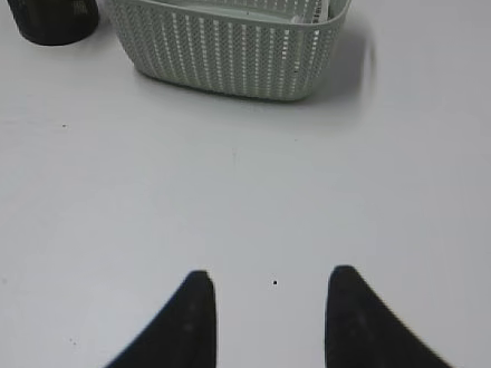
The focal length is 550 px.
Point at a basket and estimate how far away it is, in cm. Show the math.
Location: (232, 25)
Opposite edges: (114, 27), (342, 27)
Size in pixels = 342 - 114 = 228 px
True size: about 18.2 cm
Depth = focal length * true size / size in pixels = 550 * 18.2 / 228 = 43.9 cm
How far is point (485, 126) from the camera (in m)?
0.468
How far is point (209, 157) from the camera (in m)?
0.435
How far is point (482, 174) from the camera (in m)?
0.435
